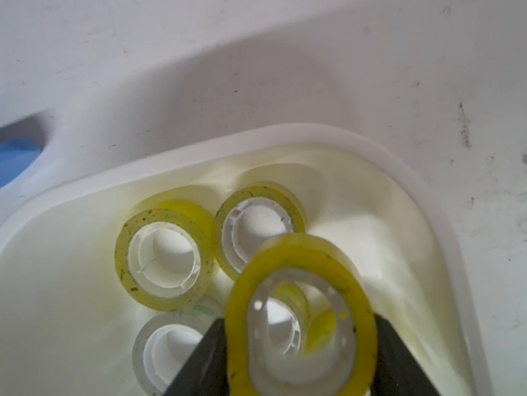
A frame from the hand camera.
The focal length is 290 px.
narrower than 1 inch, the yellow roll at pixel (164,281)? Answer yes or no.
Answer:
No
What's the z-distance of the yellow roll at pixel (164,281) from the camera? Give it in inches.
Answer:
About 5.8 inches.
